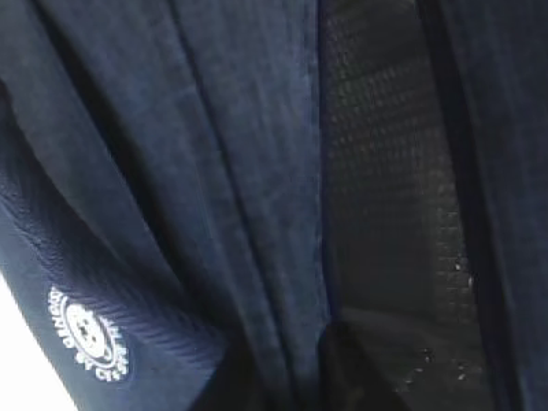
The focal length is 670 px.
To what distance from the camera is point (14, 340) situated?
0.323m

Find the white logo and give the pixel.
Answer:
(92, 332)

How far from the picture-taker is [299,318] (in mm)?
100

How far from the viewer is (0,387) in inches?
12.85

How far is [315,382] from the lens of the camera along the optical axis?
97 mm

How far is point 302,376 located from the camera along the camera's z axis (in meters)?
0.098
